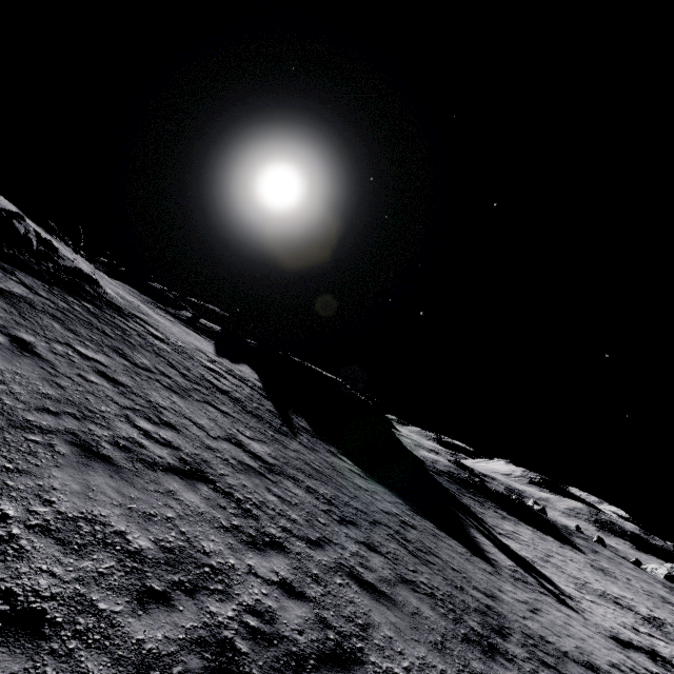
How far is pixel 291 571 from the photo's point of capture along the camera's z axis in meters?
5.96

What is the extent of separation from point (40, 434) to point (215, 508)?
10.3ft

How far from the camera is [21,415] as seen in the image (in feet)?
18.3

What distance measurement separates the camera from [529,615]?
1128 cm

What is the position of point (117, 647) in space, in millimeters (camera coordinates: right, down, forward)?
(-2107, 2977, 3234)

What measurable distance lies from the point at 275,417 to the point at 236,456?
7.77m

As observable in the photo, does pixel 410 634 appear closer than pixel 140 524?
No

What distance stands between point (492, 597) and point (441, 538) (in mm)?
3355

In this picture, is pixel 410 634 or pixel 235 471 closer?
pixel 410 634

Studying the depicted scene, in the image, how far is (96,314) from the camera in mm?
14820

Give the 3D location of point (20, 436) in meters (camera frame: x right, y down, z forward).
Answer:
(-4.80, 1.51, 5.11)

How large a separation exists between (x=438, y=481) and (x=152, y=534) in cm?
3501

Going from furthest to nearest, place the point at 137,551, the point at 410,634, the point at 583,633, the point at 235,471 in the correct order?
the point at 583,633, the point at 235,471, the point at 410,634, the point at 137,551

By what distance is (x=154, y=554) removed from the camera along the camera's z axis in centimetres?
453

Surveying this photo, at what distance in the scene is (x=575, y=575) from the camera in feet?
79.6

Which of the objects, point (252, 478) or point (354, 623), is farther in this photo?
point (252, 478)

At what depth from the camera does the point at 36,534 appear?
150 inches

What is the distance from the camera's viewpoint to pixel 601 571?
33000 mm

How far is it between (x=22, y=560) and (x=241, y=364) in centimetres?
2497

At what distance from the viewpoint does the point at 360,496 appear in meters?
13.0

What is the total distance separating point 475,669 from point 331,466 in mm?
8708

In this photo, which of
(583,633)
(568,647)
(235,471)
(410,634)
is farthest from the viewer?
(583,633)

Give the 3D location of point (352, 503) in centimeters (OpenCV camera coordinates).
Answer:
(52, 571, 1153)
